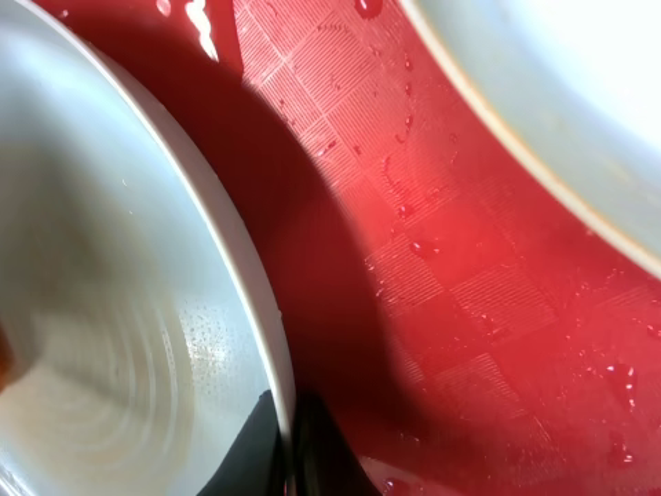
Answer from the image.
Operator: Which is nearer in depth, the spot at (30, 31) or the spot at (80, 313)?
Robot: spot at (30, 31)
Operator: How far back from the lens is the spot at (349, 138), in inches? A rough figure will do. Leave out the unit.
Robot: 3
Operator: What depth does the camera see the spot at (434, 148) at, in inches? A rough figure will do. Leave out the unit.
Robot: 3
Operator: Depth to the spot at (568, 244), please. Use inches. A rough figure will do. Leave out the unit.
Robot: 3
Operator: For this image, determine the depth of the spot at (645, 467). Use inches. A rough figure will do. Leave out the unit.
Robot: 3
